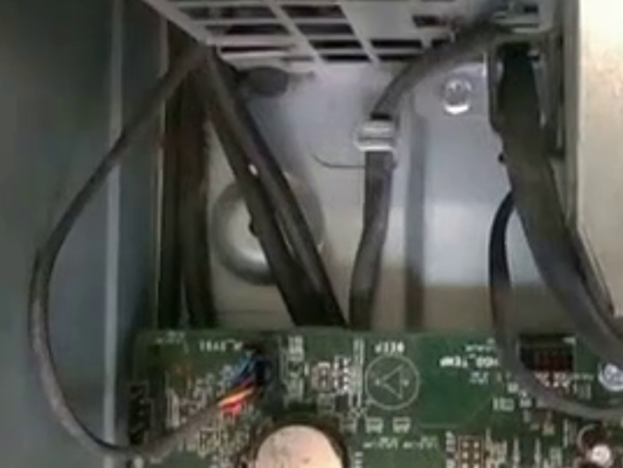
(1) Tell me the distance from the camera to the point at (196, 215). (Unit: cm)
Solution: 23.4 centimetres.
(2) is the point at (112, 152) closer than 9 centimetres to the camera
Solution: No.
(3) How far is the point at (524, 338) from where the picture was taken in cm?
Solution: 20.5 centimetres.
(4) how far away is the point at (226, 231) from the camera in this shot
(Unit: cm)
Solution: 23.3 centimetres.
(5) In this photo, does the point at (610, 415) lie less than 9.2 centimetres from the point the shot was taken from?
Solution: No.
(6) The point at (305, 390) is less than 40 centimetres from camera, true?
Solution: Yes.
